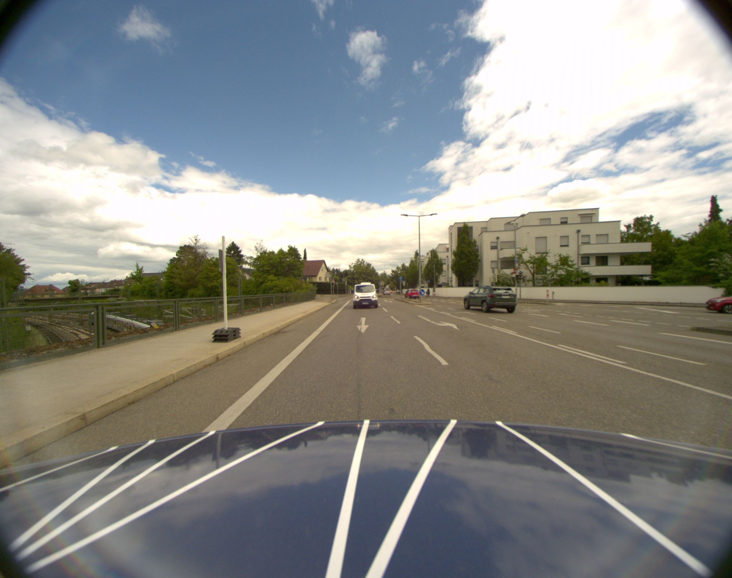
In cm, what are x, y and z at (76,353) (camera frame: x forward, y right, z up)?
(632, -714, -151)

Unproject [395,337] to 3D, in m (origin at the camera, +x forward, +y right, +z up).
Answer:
(8.68, 0.95, -1.56)

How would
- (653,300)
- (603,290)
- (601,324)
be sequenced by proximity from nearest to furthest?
(601,324), (653,300), (603,290)

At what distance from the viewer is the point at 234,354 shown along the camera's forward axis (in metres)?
6.71

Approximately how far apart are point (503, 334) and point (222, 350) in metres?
8.74

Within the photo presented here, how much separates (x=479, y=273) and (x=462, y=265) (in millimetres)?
4742

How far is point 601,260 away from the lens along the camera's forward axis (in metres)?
34.4

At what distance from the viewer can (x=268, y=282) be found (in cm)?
4213

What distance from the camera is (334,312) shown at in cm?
1894

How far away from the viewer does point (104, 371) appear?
16.6ft

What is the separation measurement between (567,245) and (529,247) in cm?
469

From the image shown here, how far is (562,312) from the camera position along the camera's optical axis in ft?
56.1

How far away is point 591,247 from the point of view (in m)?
33.3

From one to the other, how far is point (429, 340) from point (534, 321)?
760cm

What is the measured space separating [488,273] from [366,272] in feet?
131

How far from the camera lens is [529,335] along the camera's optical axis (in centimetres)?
872

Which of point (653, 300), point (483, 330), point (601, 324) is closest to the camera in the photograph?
point (483, 330)

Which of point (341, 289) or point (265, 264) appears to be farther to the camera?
point (341, 289)

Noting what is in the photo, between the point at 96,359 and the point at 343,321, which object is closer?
the point at 96,359

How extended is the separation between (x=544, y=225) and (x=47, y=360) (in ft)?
145

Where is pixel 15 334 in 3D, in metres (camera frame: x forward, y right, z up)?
(4.73, -6.47, -0.78)

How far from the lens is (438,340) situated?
8.09m

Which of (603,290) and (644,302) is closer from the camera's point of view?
(644,302)
